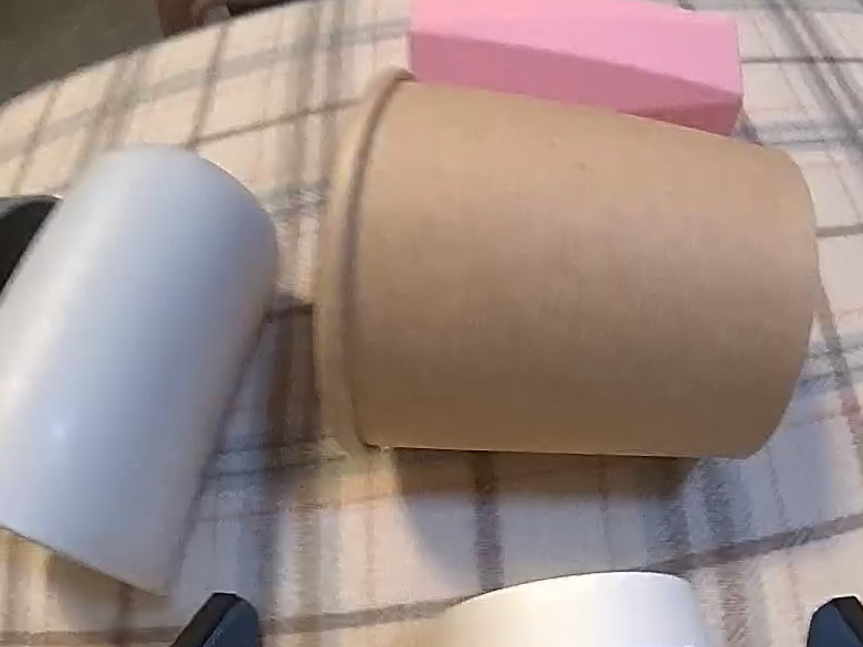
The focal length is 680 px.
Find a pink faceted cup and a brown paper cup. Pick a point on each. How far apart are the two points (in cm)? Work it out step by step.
Pink faceted cup: at (582, 53), depth ≈ 16.9 cm
Brown paper cup: at (571, 274), depth ≈ 11.4 cm
Gap across the image ≈ 7.6 cm
Depth gap = 16.9 - 11.4 = 5.5 cm
Distance = sqrt(gap across the image^2 + depth gap^2) = sqrt(7.6^2 + 5.5^2) = 9.4 cm
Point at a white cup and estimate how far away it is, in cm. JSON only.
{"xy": [106, 362], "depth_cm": 12.4}
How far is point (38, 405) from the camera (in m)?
0.113
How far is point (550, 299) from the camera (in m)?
0.114
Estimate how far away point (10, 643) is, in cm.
15.3
